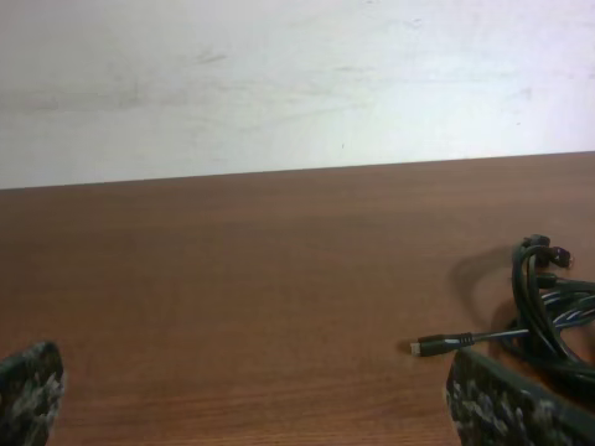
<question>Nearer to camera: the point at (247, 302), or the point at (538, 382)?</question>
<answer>the point at (538, 382)</answer>
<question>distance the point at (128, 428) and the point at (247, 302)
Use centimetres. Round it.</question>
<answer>approx. 14cm</answer>
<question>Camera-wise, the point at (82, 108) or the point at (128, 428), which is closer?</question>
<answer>the point at (128, 428)</answer>
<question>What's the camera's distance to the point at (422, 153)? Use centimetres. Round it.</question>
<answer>approx. 64cm</answer>
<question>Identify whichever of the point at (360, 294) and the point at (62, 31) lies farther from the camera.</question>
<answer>the point at (62, 31)</answer>
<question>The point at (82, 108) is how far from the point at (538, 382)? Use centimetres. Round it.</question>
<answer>approx. 61cm</answer>
